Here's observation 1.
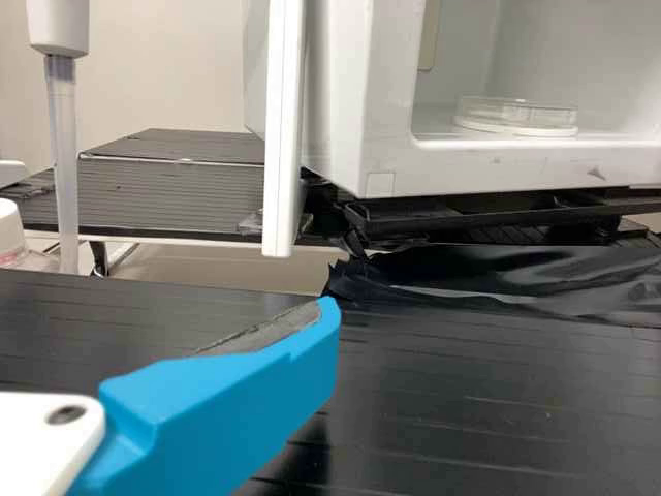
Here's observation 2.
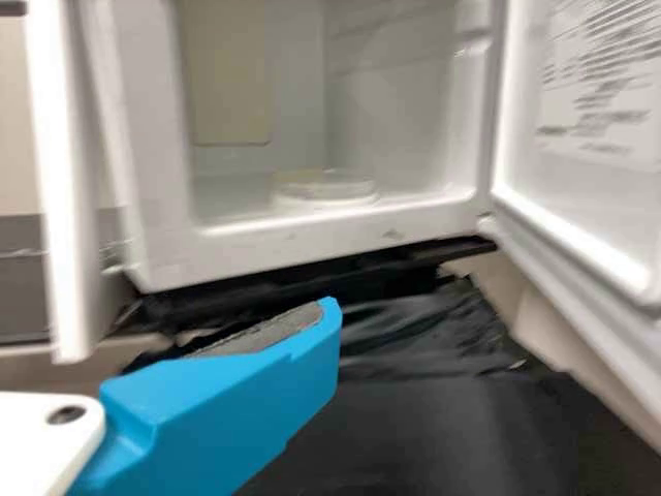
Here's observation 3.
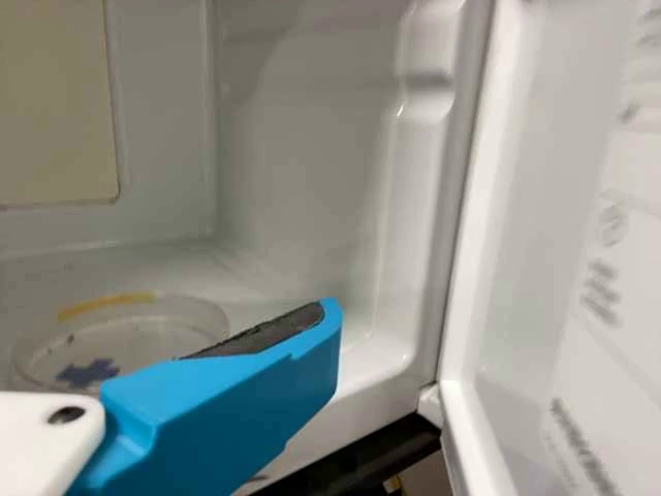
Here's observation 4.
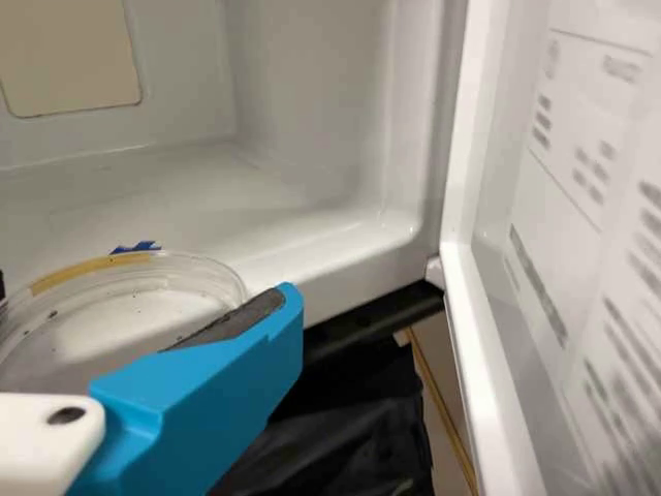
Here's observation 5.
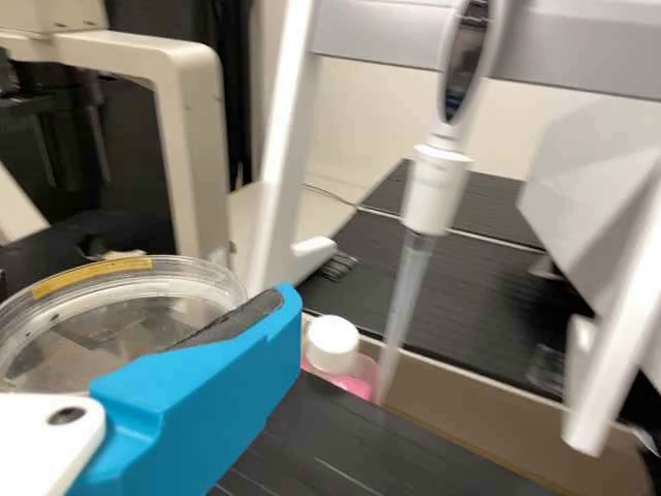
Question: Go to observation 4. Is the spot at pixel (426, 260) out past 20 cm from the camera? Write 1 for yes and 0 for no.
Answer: 1

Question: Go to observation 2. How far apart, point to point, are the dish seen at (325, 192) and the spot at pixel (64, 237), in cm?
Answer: 20.4 cm or so.

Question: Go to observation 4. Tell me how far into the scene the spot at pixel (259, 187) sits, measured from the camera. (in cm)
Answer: 34.0 cm, roughly.

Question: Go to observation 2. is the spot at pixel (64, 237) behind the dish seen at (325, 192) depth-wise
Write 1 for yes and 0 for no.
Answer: 0

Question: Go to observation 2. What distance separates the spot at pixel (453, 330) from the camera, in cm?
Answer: Its depth is about 36.0 cm.

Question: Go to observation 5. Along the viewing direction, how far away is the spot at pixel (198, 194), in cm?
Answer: It's 34.2 cm away.

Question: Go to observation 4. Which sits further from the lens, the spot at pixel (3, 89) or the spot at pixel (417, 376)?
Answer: Looks like the spot at pixel (3, 89).

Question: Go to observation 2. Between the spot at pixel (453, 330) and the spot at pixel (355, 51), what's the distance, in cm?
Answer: My estimate is 33.3 cm.

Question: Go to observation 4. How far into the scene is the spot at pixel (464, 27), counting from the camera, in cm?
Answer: About 21.8 cm from the camera.

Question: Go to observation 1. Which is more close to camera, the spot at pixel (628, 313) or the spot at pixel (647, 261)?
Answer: I'd say the spot at pixel (628, 313).

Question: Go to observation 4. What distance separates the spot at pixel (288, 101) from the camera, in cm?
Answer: Somewhere near 35.7 cm.

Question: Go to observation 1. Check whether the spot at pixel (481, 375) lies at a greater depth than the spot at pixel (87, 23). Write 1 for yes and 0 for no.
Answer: 0

